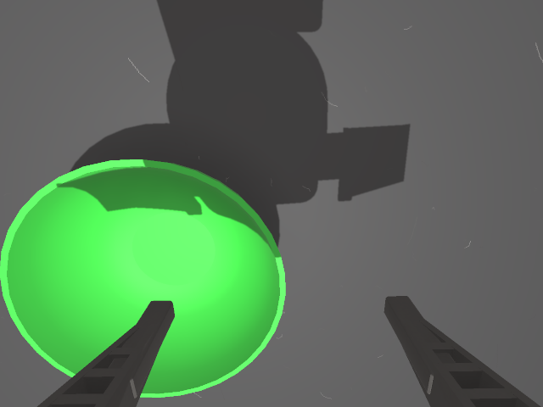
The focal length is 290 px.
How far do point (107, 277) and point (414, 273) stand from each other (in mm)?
221

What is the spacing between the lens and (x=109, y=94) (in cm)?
16.6

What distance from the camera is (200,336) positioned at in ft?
0.627

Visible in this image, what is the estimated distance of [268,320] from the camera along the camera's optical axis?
0.536 feet

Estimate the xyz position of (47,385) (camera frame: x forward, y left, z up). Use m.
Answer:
(0.223, 0.176, -0.142)

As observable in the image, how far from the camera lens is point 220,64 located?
166mm

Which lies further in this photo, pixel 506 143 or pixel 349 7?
pixel 506 143

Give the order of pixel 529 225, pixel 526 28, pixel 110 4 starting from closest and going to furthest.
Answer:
pixel 110 4, pixel 526 28, pixel 529 225

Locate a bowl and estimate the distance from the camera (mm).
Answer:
[137, 257], 193 mm

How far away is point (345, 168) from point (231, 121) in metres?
0.081

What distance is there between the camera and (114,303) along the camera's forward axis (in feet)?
0.618

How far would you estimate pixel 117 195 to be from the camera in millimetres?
167

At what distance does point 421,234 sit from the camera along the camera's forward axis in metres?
0.211

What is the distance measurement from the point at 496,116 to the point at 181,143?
0.679 ft

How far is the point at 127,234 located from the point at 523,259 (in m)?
0.298

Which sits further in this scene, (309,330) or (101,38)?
(309,330)

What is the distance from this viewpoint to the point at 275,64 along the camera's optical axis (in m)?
0.168

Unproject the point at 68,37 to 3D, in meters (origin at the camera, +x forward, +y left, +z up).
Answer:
(0.156, 0.111, 0.091)
